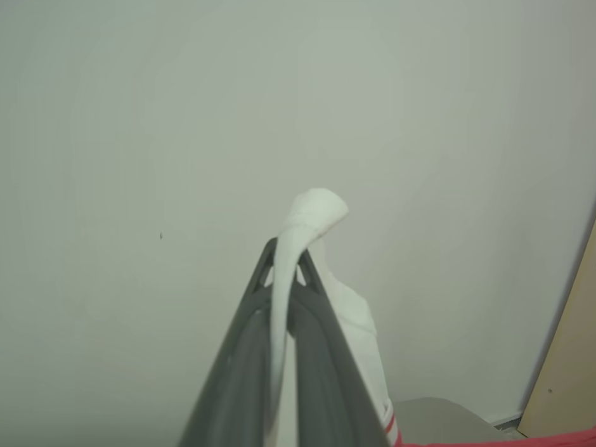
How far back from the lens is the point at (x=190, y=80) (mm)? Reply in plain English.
Relative to the camera, the point at (x=190, y=80) sits at a depth of 413 mm.
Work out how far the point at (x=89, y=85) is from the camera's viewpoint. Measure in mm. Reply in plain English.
The point at (x=89, y=85) appears at a camera distance of 387 mm.
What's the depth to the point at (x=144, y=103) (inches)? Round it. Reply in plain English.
Along the camera's viewing axis, the point at (x=144, y=103) is 16 in out.
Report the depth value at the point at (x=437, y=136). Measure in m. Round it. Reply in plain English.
The z-distance from the camera to the point at (x=437, y=136) is 0.61 m.
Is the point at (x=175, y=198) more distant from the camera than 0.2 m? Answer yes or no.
yes
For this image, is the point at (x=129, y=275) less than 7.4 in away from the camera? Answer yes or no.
no
